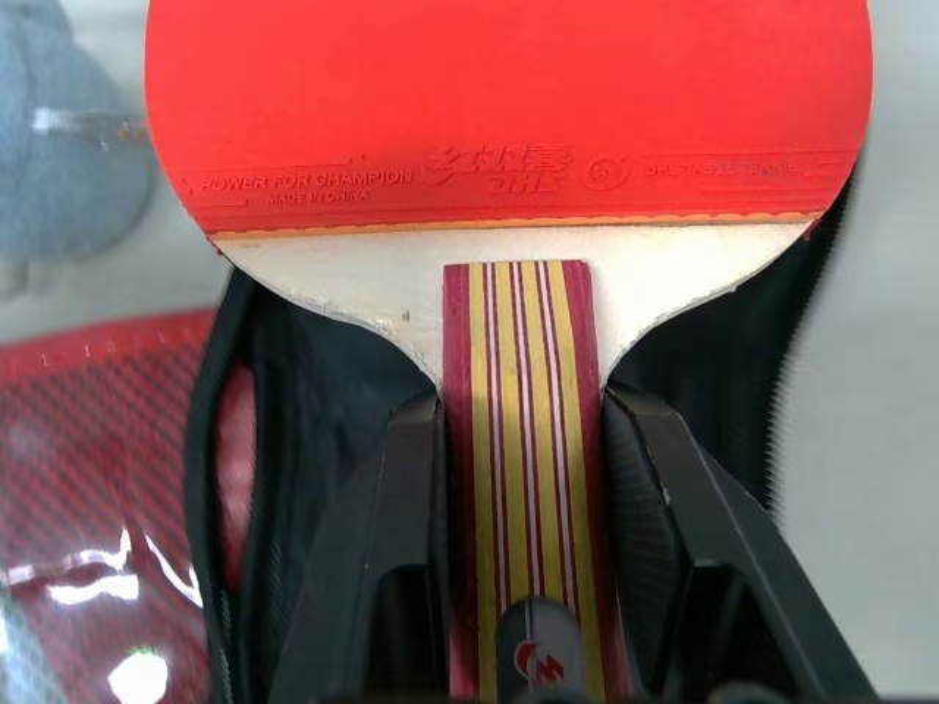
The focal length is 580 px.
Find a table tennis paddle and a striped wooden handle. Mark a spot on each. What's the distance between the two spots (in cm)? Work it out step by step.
Table tennis paddle: at (624, 153), depth ~ 10.2 cm
Striped wooden handle: at (520, 336), depth ~ 9.1 cm
Gap across the image ~ 3.8 cm
Depth gap = 10.2 - 9.1 = 1.1 cm
Distance = sqrt(gap across the image**2 + depth gap**2) = sqrt(3.8**2 + 1.1**2) = 4.0 cm
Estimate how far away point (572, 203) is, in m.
0.10
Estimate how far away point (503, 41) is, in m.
0.10
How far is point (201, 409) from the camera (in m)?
0.16
